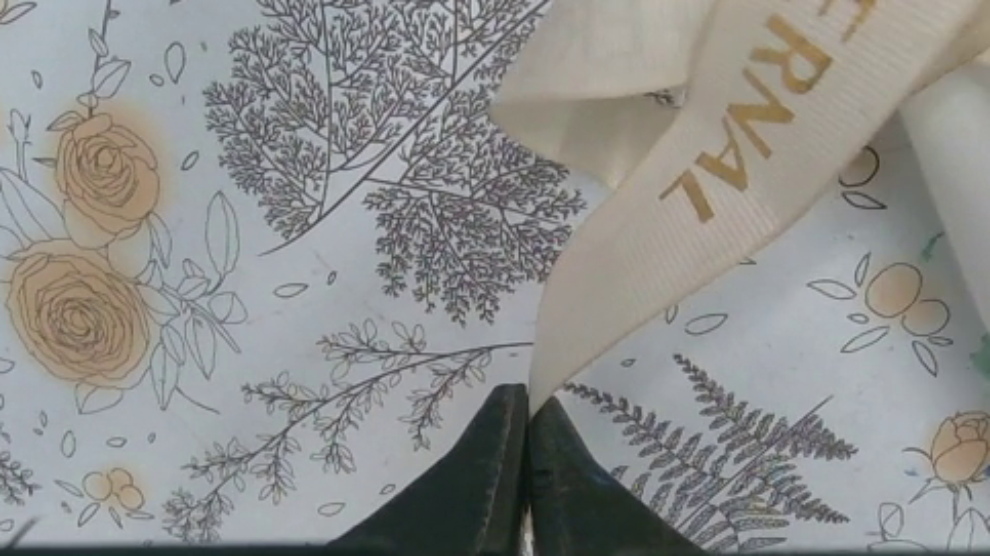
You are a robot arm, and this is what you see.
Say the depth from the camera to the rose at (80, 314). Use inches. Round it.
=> 8
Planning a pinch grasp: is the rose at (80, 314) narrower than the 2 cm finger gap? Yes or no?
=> no
